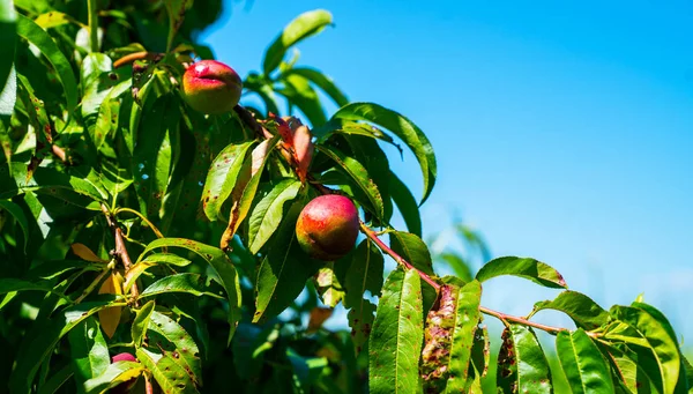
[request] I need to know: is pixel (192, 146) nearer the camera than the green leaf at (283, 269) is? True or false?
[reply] false
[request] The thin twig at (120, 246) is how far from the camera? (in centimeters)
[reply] I'd say 93.2 centimeters.
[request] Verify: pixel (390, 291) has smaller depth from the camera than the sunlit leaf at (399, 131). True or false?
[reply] true
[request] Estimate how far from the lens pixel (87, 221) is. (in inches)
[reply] Pixel (87, 221) sits about 39.2 inches away.
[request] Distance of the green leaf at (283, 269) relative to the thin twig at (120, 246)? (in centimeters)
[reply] Just about 14.3 centimeters.
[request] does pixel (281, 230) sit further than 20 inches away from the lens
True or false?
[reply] true
